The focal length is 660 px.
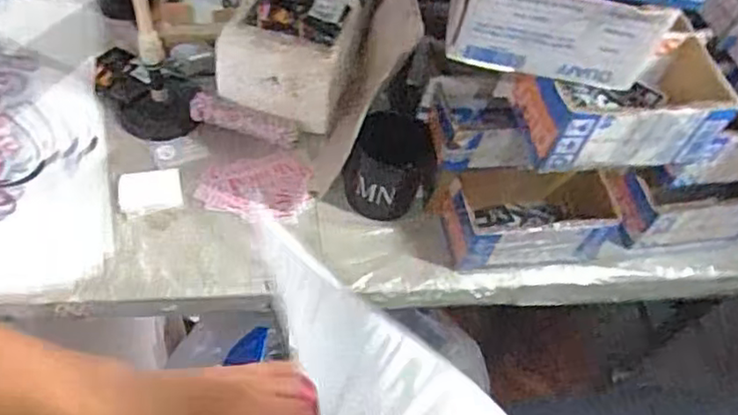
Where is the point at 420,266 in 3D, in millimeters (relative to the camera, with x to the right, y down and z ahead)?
(55, 66, 739)

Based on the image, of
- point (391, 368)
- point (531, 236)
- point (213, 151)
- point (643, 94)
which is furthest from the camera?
point (213, 151)

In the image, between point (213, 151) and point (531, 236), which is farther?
point (213, 151)

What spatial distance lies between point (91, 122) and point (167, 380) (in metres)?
0.537

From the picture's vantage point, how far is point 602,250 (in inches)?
30.09

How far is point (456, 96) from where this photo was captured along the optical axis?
0.706 metres

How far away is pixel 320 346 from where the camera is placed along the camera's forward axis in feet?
1.016

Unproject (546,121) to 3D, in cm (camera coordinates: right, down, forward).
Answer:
(16.1, -7.9, 63.9)

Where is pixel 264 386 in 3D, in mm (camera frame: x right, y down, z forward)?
(-65, 111, 399)

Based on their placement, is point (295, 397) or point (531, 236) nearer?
point (295, 397)

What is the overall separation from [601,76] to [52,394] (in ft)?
1.541

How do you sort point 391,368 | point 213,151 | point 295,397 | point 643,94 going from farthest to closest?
point 213,151 > point 643,94 > point 295,397 > point 391,368

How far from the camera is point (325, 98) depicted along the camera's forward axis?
78.0 cm

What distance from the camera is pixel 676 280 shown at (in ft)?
2.578

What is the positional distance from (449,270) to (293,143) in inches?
9.67

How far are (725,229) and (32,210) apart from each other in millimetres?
771

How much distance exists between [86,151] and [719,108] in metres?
0.659

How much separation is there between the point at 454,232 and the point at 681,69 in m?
0.263

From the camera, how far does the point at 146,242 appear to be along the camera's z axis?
0.703 m

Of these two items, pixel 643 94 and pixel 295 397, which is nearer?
pixel 295 397

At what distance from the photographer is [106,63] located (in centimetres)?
85.1

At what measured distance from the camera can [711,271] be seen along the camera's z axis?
785mm

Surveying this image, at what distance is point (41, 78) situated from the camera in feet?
2.776
